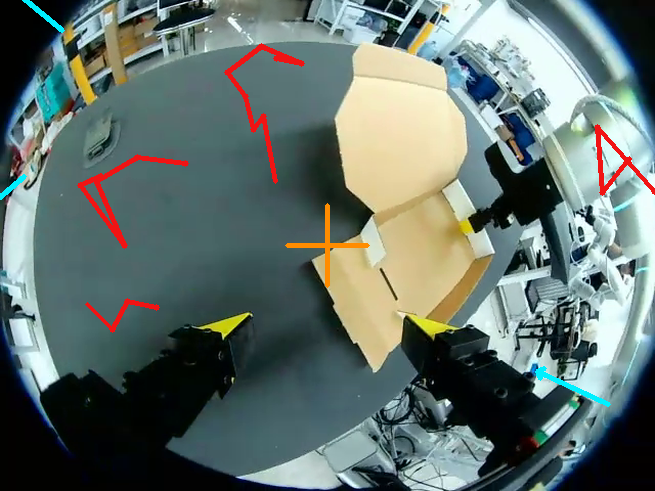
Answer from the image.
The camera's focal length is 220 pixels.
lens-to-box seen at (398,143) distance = 19.8 cm
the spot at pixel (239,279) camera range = 19.6 cm
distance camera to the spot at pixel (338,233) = 24.2 cm
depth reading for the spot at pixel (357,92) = 15.5 cm
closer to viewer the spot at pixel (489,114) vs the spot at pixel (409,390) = the spot at pixel (409,390)
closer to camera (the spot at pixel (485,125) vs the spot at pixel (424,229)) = the spot at pixel (424,229)
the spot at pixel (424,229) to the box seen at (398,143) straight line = 13.6 cm
